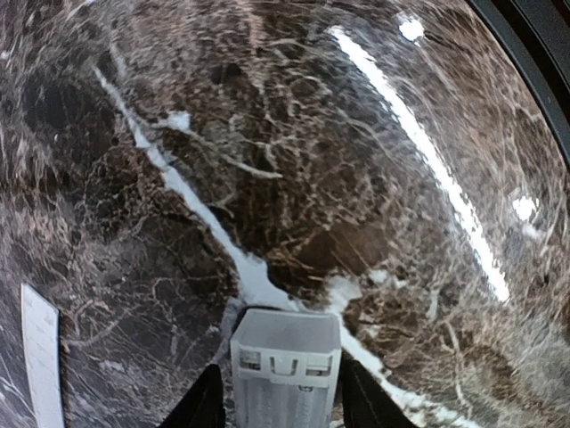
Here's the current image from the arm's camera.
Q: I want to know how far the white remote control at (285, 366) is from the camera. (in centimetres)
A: It's roughly 7.2 centimetres from the lens.
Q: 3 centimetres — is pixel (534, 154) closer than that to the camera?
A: Nope
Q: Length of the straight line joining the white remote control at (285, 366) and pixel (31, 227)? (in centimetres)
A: It comes to 12.6 centimetres.
